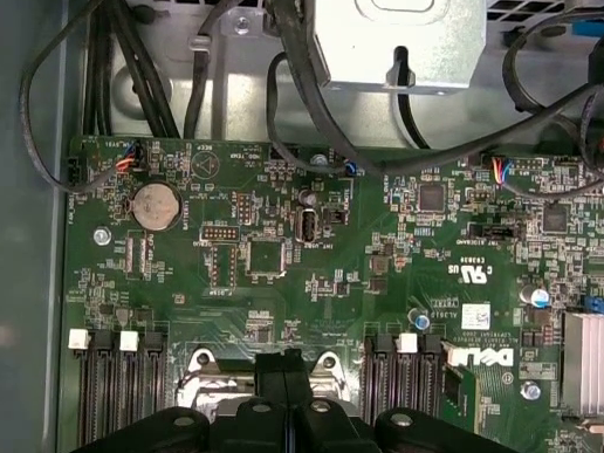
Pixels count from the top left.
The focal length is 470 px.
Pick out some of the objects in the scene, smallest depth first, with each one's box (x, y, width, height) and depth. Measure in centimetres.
- black memory slot: [149, 335, 18, 78]; 19.0 cm
- black memory slot: [76, 352, 14, 94]; 19.5 cm
- black memory slot: [372, 354, 25, 67]; 20.3 cm
- black memory slot: [392, 354, 26, 53]; 20.3 cm
- black memory slot: [417, 355, 25, 61]; 20.3 cm
- black memory slot: [361, 338, 18, 86]; 20.3 cm
- black cable: [397, 92, 33, 58]; 21.2 cm
- black cable: [266, 53, 79, 121]; 21.3 cm
- silver metal bracket: [188, 35, 24, 19]; 21.7 cm
- black cable: [82, 9, 17, 127]; 21.7 cm
- black cable: [94, 6, 18, 130]; 21.9 cm

